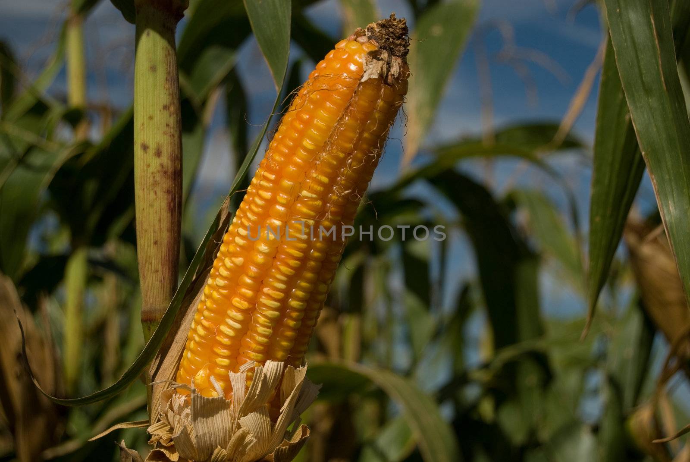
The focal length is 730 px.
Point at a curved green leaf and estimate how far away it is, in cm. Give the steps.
Position in the image: (610, 177)
Opposite edges: (589, 320), (610, 42)
Apparent size = sqrt((610 - 589)**2 + (320 - 42)**2) = 279 px
Real size ~ 15.9 cm
Depth = focal length * real size / apparent size = 730 * 15.9 / 279 = 41.6 cm
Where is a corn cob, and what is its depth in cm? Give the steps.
Position in the image: (298, 208)
Opposite edges: (207, 396), (392, 14)
Apparent size = sqrt((392 - 207)**2 + (396 - 14)**2) = 424 px
Real size ~ 20.2 cm
Depth = focal length * real size / apparent size = 730 * 20.2 / 424 = 34.8 cm
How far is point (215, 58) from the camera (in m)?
0.551
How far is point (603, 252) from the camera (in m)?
0.418
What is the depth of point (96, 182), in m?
0.578
